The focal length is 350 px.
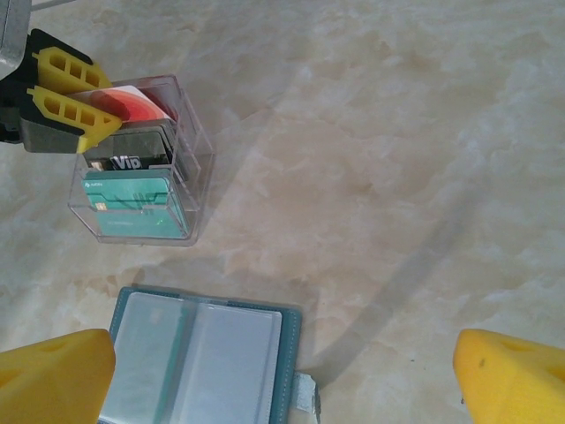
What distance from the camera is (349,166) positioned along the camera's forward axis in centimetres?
28.6

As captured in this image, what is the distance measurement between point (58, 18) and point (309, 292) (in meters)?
0.570

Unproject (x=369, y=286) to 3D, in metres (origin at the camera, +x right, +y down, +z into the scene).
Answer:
(0.061, 0.050, 0.246)

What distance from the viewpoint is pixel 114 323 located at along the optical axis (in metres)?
0.285

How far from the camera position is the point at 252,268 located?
27.6 centimetres

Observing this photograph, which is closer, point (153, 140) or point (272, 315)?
point (272, 315)

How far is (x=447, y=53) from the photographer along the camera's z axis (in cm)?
30.2

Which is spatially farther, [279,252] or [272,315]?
[279,252]

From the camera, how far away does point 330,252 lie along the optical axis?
0.864 ft

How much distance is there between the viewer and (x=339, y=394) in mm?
225

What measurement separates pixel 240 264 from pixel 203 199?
2.96 inches

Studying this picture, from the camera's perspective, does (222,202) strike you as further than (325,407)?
Yes

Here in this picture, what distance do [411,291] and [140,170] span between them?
22.5 cm

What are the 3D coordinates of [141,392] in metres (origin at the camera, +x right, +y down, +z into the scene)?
(-0.103, 0.129, 0.252)

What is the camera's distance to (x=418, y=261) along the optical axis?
24.3cm

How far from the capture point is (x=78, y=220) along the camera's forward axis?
0.349 m

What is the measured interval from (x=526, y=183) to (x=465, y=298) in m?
0.094

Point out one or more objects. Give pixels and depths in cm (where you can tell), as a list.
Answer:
- clear box (201, 155)
- open wallet (203, 362): 24.9 cm
